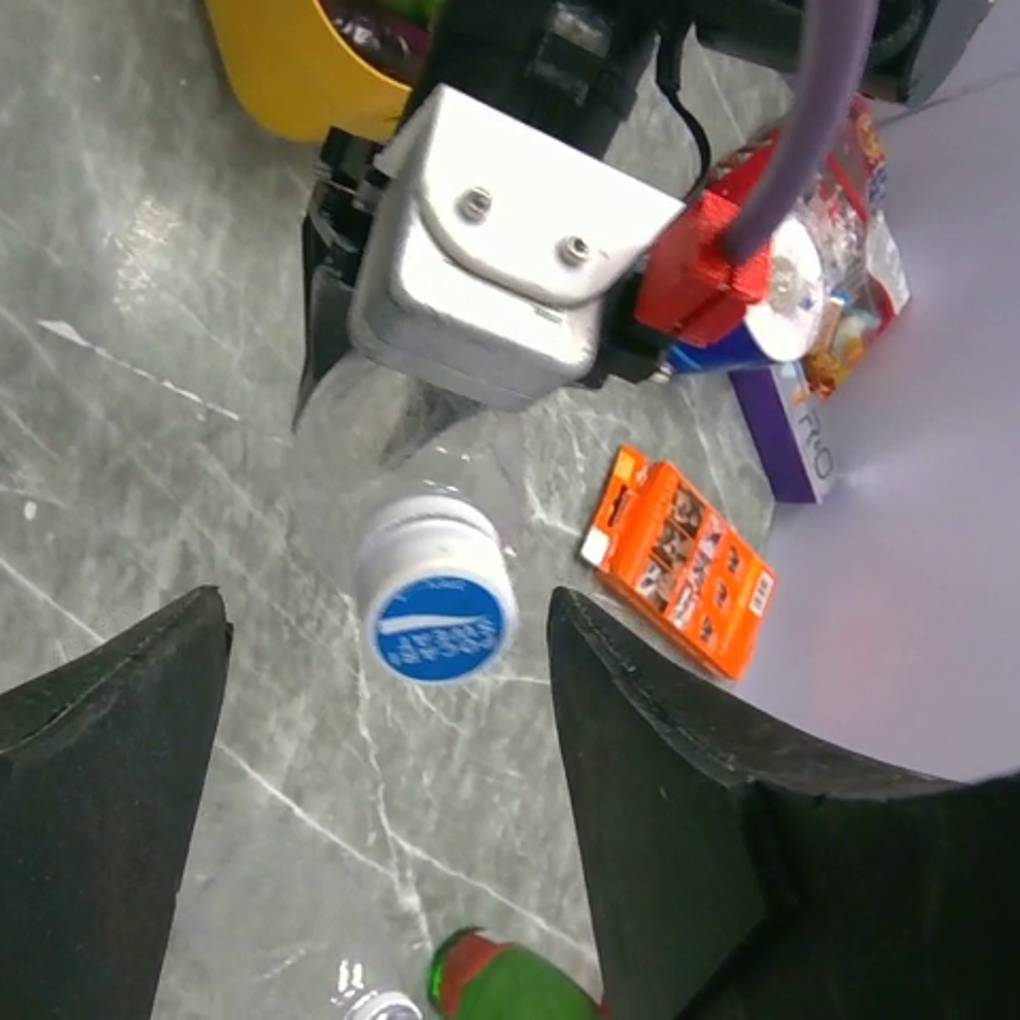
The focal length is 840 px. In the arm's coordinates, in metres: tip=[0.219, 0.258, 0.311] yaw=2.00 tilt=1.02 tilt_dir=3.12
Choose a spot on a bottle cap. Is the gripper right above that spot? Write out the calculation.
Bottle cap: pixel (432, 583)
Where the gripper would land: (370, 606)
Gap right in the image ≈ 0.008 m
Gap up in the image ≈ 0.004 m
Image right, in the arm's axes = (cos(yaw), sin(yaw)) = (cos(2.00), sin(2.00)) = (-0.416, 0.909)
Image up, in the arm's axes = (-sin(yaw), cos(yaw)) = (-0.909, -0.416)
Move = gap right · image right + gap up · image up = 0.008 · (-0.416, 0.909) + 0.004 · (-0.909, -0.416) = (-0.007, 0.006) m
Target = tip + move = (0.219, 0.258) + (-0.007, 0.006) = (0.212, 0.264) m
Length of the move = √((-0.007)² + 0.006²) = 0.009 m
Lined up (within 0.02 m)? 0.009 < 0.02, so yes
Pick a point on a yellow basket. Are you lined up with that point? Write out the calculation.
Yellow basket: pixel (296, 75)
Where the gripper would land: (370, 606)
Gap right in the image ≈ 0.099 m, after correcting for the viewing angle (in raw pixels, the point is left of the landing spot)
Gap up in the image ≈ 0.221 m
Image right, in the arm's axes = (cos(yaw), sin(yaw)) = (cos(2.00), sin(2.00)) = (-0.416, 0.909)
Image up, in the arm's axes = (-sin(yaw), cos(yaw)) = (-0.909, -0.416)
Move = gap right · image right + gap up · image up = 0.099 · (-0.416, 0.909) + 0.221 · (-0.909, -0.416) = (-0.242, -0.002) m
Target = tip + move = (0.219, 0.258) + (-0.242, -0.002) = (-0.023, 0.256) m
Length of the move = √((-0.242)² + (-0.002)²) = 0.242 m
Lined up (within 0.02 m)? 0.242 ≥ 0.02, so no
